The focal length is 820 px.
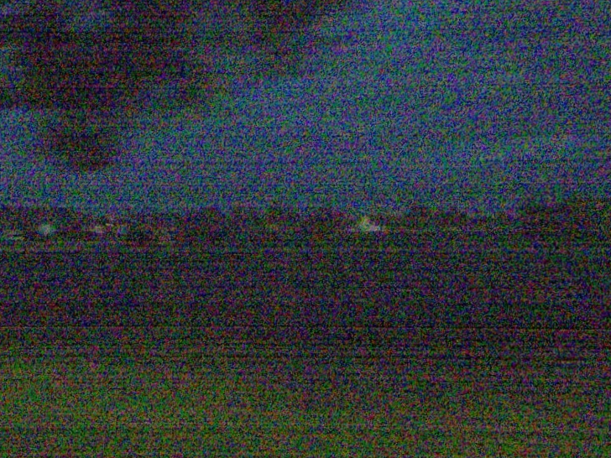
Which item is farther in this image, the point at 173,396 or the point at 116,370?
the point at 116,370

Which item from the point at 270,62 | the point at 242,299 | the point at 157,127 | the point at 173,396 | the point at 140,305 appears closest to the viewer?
the point at 270,62

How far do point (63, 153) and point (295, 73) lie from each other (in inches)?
120

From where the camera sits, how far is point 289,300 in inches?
1499

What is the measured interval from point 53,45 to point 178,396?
26.4 ft

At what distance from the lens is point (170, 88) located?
7625 millimetres

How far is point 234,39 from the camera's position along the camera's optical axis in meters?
6.22

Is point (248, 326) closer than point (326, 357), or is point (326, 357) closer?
point (326, 357)

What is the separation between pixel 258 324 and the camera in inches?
1050

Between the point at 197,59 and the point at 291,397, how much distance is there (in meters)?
7.31

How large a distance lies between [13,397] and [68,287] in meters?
31.3

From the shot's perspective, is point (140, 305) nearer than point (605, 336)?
No

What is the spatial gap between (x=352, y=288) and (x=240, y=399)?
33.9 meters

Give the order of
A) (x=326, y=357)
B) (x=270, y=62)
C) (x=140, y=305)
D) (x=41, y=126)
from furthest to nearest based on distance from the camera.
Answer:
1. (x=140, y=305)
2. (x=326, y=357)
3. (x=41, y=126)
4. (x=270, y=62)

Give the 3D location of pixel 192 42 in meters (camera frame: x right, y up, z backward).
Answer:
(-0.98, 1.55, -7.07)

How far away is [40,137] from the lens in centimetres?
952

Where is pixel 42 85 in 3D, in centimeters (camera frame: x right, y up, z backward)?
(-285, 151, -862)

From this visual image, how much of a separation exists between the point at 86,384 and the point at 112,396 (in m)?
0.78

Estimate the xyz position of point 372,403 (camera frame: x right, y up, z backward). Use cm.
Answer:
(97, -259, -1309)

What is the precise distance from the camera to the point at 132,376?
1482cm

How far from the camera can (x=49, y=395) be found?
593 inches

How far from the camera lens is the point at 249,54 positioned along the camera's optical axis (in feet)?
22.9

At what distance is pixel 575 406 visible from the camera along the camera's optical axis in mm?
15279
